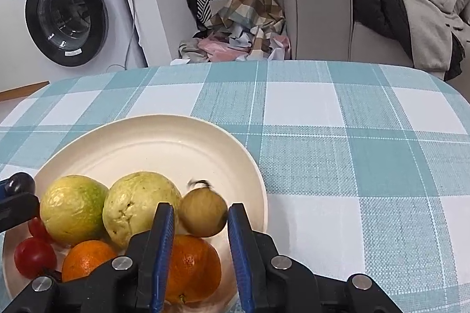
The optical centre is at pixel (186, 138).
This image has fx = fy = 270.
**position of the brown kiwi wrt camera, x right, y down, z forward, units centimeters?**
(0.1, 2.8, 11.6)

